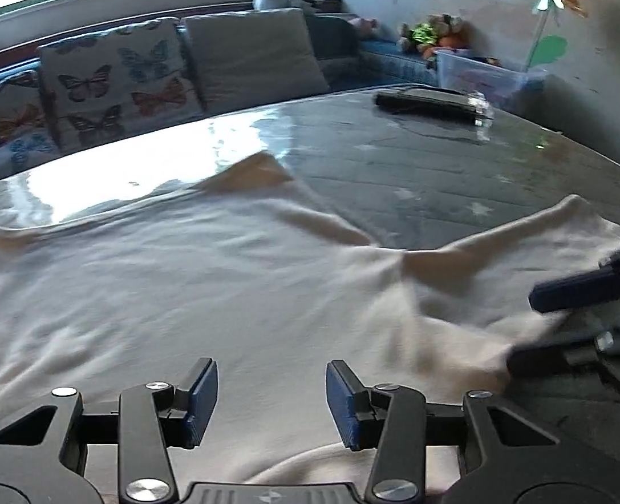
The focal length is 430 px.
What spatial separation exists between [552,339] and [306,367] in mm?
126

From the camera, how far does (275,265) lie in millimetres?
298

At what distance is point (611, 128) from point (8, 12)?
9.751ft

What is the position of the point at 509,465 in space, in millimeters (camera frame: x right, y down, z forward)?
(37, 37, 63)

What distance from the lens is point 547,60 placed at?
1.313m

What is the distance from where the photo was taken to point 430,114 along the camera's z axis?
61.0cm

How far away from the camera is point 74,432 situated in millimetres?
72

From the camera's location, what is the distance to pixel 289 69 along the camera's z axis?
72.70 inches

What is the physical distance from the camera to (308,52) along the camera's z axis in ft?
6.219

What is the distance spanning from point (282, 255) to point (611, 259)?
0.218 metres

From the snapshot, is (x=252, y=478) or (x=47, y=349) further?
(x=47, y=349)

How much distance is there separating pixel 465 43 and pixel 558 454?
6.864 feet

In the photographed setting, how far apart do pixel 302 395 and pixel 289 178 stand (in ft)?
0.749

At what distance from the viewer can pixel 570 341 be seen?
0.151m

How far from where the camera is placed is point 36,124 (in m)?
1.357

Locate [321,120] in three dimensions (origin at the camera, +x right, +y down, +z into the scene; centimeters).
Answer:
(1.8, -18.2, 57.0)

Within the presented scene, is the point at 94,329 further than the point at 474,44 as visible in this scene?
No

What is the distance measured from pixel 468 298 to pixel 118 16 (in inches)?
100.66

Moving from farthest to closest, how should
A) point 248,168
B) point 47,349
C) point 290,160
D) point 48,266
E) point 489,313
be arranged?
point 290,160 → point 248,168 → point 48,266 → point 489,313 → point 47,349

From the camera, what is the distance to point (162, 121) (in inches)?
63.43

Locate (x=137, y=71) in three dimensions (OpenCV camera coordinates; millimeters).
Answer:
(-692, -747, 1525)

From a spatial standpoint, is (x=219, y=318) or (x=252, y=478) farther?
(x=219, y=318)

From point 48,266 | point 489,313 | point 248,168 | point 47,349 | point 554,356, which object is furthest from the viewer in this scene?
point 248,168
